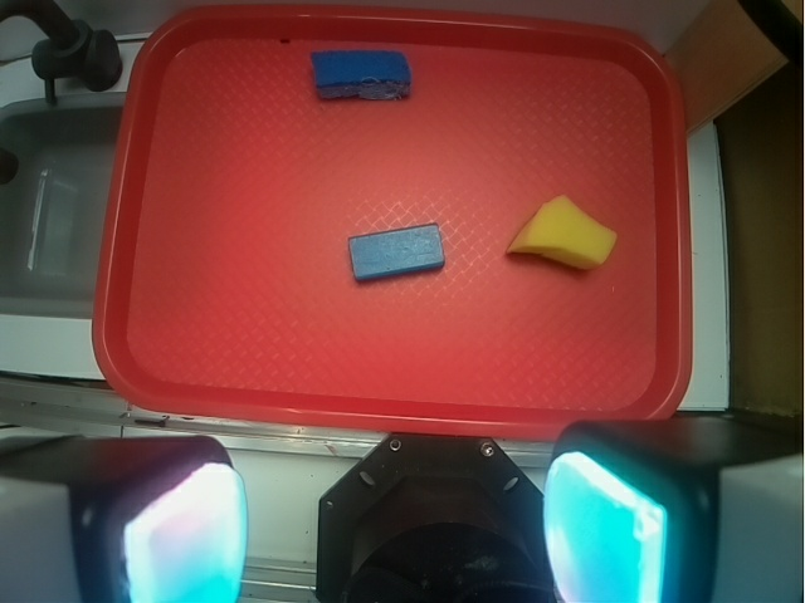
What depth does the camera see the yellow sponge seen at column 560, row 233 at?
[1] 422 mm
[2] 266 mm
[2] 266 mm

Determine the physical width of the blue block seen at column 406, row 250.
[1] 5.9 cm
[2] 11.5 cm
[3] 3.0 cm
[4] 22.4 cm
[3] 3.0 cm

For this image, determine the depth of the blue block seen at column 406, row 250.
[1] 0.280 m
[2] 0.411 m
[1] 0.280 m

